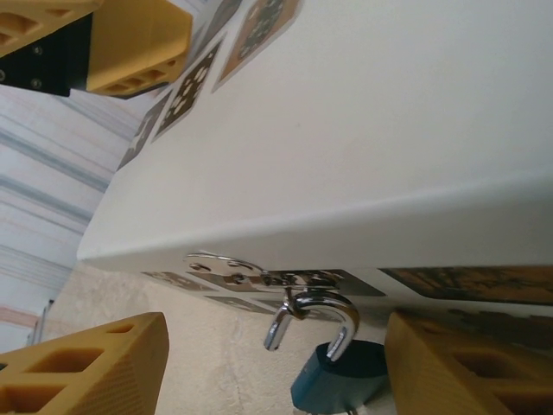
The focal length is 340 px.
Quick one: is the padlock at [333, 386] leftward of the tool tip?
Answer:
No
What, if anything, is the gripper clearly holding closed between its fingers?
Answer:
The gripper's fingers are spread apart and not clearly holding anything.
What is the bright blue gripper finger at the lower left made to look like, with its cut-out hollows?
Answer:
The finger at the lower left is not bright blue; it is yellow-orange with hollows cut into it.
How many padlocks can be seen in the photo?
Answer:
One padlock.
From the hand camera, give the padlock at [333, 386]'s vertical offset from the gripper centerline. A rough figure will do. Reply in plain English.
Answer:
In the wrist camera image, the vertical offset of the padlock at [333, 386] from the gripper's pointing line is 2cm down.
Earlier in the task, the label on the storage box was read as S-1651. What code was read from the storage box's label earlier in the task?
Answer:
The label on the storage box was read as S-1651.
